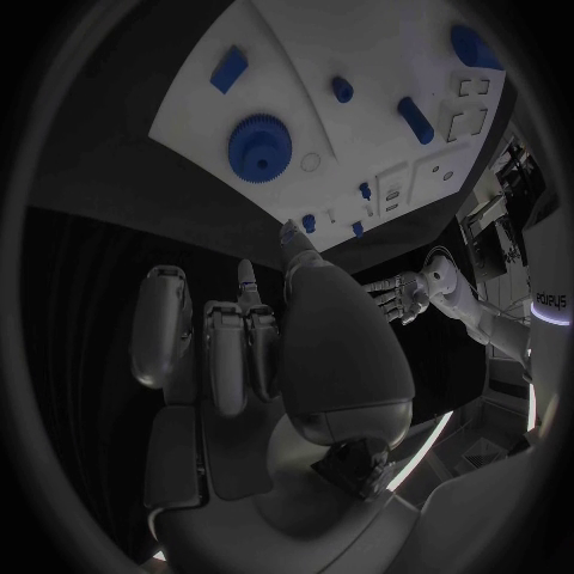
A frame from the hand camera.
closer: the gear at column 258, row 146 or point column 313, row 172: the gear at column 258, row 146
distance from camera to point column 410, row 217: 31.2 centimeters
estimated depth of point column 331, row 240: 36.3 centimeters
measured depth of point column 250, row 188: 18.4 centimeters
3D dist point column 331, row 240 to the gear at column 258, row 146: 28.2 centimeters
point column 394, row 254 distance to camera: 57.2 centimeters
